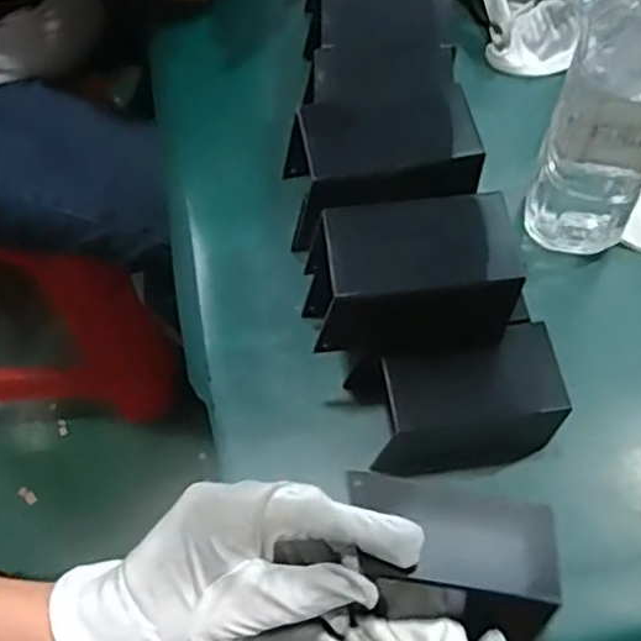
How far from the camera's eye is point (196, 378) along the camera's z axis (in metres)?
0.470

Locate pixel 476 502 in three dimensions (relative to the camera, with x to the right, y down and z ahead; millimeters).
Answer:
(77, 91, 364)

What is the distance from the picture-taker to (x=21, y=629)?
1.081ft

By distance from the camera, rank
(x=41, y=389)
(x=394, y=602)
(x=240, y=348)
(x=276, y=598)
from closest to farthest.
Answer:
(x=276, y=598) < (x=394, y=602) < (x=240, y=348) < (x=41, y=389)

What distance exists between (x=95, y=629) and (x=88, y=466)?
0.912 metres

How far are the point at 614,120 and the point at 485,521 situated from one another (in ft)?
0.735

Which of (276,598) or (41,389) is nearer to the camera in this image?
(276,598)

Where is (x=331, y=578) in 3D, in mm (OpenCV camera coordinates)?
(5, 118, 330)

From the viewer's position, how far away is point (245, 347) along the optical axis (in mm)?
473

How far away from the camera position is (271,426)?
445 mm

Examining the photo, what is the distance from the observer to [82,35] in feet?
2.663

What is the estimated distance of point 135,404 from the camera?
1172 millimetres

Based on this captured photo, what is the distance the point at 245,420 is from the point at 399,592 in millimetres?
142

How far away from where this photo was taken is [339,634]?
0.349 meters

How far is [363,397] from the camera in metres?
0.452

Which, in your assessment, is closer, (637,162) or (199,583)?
(199,583)

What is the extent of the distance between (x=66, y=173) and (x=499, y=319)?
18.69 inches

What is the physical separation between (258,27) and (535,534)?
1.483 ft

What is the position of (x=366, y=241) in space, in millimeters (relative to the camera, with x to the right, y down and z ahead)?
(22, -39, 371)

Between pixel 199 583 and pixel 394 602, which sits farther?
pixel 394 602

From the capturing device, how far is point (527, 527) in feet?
1.155

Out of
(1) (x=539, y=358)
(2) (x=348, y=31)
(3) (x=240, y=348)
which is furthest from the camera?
(2) (x=348, y=31)

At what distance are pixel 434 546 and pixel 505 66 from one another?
15.85 inches
